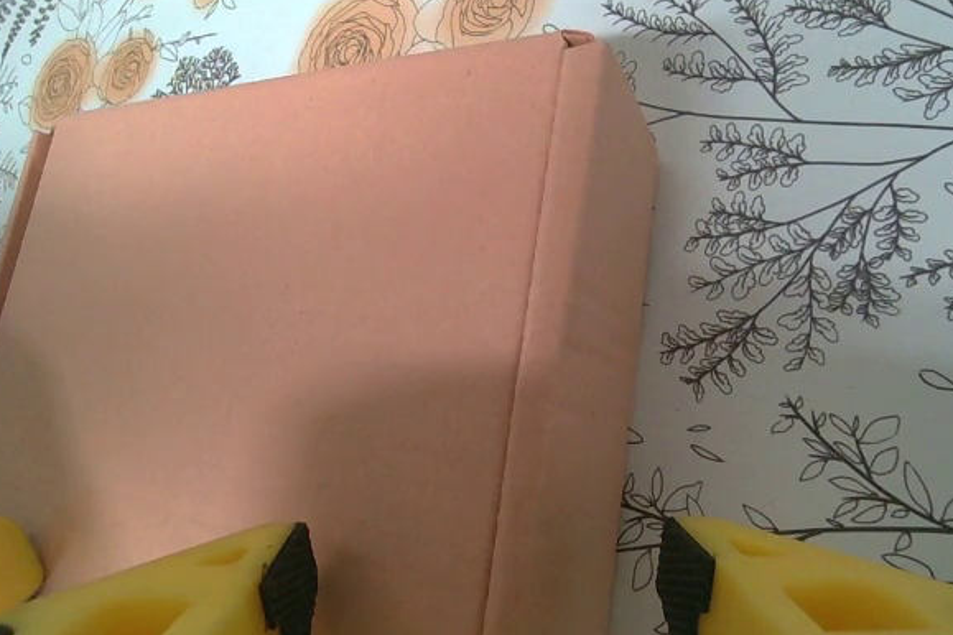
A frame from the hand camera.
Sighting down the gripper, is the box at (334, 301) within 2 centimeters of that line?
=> No.
